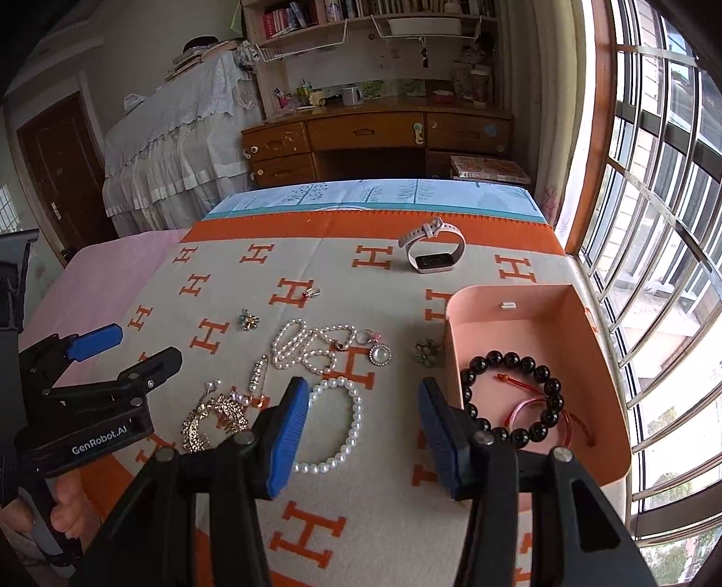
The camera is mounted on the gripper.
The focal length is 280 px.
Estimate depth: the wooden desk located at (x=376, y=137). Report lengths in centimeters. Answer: Roughly 101 centimeters
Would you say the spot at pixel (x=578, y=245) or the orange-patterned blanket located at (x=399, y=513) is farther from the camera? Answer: The spot at pixel (x=578, y=245)
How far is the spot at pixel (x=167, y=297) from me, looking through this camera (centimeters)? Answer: Roughly 36 centimeters
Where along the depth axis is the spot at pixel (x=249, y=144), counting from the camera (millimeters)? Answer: Roughly 1130 millimeters
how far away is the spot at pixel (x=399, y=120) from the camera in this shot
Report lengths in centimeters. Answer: Roughly 94 centimeters
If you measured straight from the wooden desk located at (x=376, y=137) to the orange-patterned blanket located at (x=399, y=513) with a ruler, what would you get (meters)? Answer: Roughly 1.17 meters
